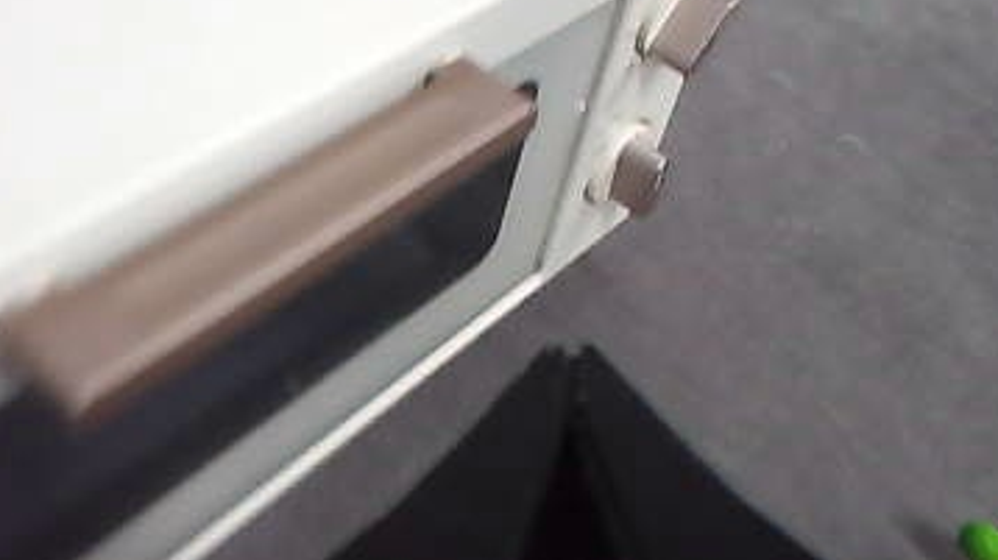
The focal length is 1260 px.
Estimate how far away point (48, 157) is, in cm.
25.9
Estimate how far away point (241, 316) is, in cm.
26.6
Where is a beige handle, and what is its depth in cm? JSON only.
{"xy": [96, 341], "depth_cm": 24.6}
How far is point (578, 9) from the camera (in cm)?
37.4
